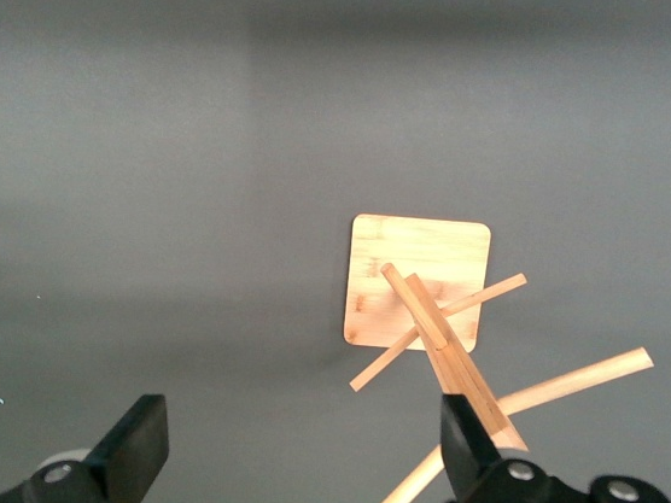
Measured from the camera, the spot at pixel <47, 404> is 60.7 centimetres away.
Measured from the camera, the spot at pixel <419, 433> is 60.8 centimetres away.
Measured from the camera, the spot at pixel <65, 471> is 10.6 centimetres away.
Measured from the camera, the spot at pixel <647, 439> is 60.7 centimetres away.
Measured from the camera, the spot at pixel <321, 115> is 54.0 centimetres away.
